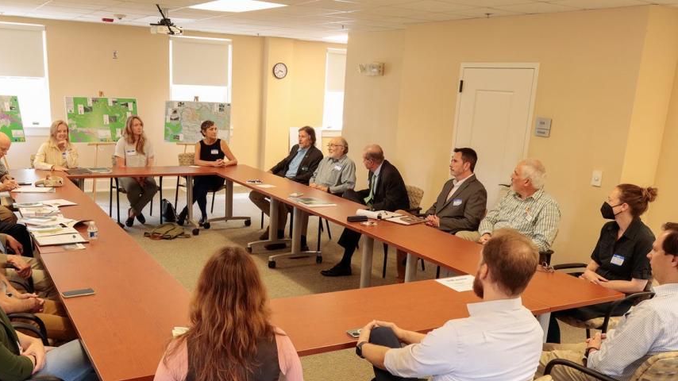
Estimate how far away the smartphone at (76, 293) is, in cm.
284.2
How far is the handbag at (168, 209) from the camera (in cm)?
726.6
